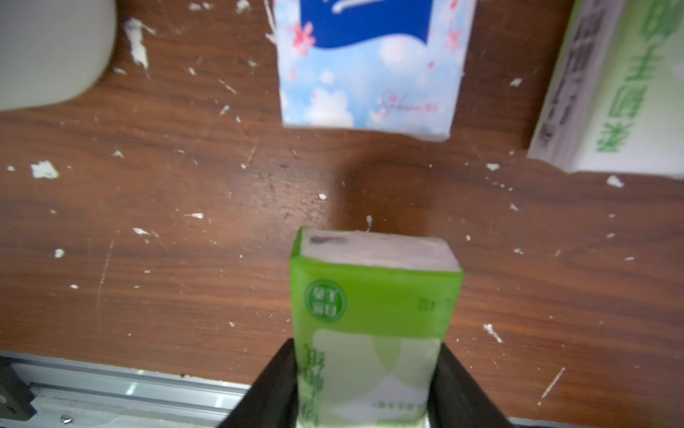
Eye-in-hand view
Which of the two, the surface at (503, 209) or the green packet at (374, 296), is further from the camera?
the surface at (503, 209)
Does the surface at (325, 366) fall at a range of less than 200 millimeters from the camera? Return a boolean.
true
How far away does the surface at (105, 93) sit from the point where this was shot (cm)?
roughly 10.5 centimeters
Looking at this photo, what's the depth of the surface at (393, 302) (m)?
roughly 0.067 meters
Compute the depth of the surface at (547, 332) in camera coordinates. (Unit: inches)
roughly 5.4 inches
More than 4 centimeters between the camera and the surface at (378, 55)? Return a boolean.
true
